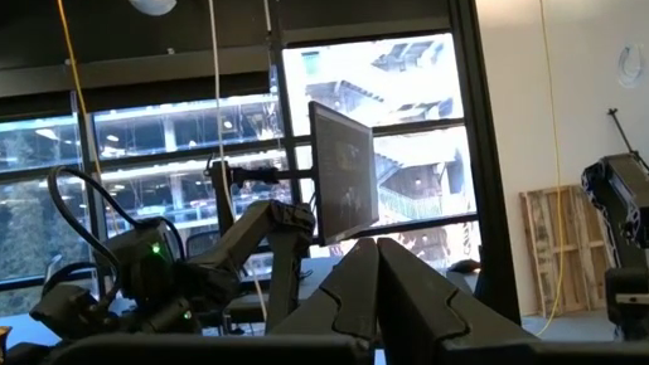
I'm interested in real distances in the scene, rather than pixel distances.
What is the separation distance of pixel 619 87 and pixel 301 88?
2.468 meters

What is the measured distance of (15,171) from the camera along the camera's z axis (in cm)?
319.8

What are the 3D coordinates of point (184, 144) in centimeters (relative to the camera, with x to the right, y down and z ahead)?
(-114.5, -31.6, 337.9)

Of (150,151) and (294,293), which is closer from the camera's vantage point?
(294,293)

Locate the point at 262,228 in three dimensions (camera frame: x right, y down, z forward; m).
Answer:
(-0.093, 0.070, 0.624)

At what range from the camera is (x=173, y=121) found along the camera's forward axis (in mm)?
3374

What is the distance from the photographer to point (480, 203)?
0.633 metres

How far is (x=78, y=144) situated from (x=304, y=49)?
6.441ft

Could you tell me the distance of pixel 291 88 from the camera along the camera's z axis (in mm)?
3484

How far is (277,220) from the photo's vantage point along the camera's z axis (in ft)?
2.185

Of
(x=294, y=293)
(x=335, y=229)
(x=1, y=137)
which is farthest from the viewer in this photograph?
(x=1, y=137)

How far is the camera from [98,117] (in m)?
3.310

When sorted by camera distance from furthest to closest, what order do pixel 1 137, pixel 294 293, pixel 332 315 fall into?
pixel 1 137, pixel 294 293, pixel 332 315

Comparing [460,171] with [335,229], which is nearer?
[335,229]

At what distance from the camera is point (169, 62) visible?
3262 mm

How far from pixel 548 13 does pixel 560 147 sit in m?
1.027

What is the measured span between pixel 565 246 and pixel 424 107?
1617mm

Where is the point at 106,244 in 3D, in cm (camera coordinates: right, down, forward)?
(-22.4, 6.4, 42.4)

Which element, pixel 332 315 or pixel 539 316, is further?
pixel 539 316

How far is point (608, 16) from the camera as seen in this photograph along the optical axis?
2.958 m

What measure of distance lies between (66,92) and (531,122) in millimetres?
3610

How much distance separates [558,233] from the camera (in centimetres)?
322.1

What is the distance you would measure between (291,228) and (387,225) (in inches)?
115.70
